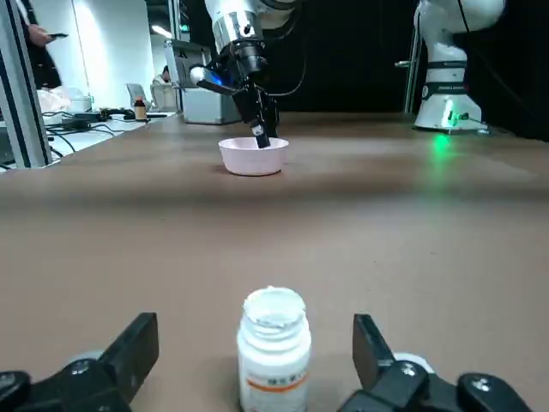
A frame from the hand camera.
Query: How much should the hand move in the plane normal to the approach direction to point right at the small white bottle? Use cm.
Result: right 0.7; down 0.5
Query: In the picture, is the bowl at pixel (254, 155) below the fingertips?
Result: no
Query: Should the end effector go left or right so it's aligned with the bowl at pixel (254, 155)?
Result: left
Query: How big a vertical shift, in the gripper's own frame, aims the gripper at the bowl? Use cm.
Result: up 8.9
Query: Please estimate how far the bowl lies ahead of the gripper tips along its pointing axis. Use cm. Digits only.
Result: 38.2
